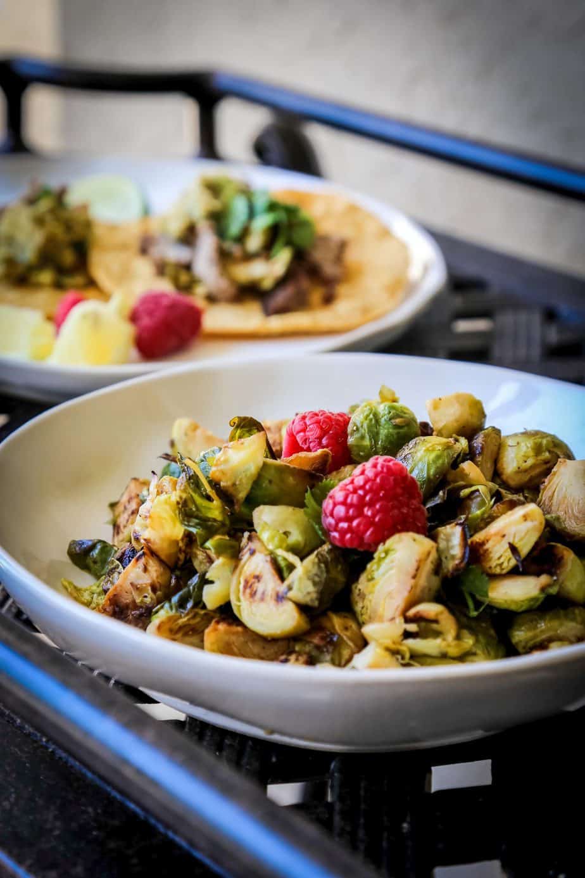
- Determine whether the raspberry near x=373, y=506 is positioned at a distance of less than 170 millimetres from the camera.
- No.
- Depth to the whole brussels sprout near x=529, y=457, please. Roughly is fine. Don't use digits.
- Three hundred ninety-three millimetres.
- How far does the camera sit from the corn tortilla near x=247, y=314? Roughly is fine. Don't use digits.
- Six hundred twenty-four millimetres.
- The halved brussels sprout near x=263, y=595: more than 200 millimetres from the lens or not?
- Yes.
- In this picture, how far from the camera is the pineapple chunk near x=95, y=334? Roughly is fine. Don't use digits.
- Five hundred fifty-five millimetres.
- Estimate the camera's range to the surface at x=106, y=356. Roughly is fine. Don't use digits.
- Five hundred fifty-six millimetres.
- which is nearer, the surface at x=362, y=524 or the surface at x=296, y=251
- The surface at x=362, y=524.
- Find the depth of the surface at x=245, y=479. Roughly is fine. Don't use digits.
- Three hundred sixty-two millimetres.
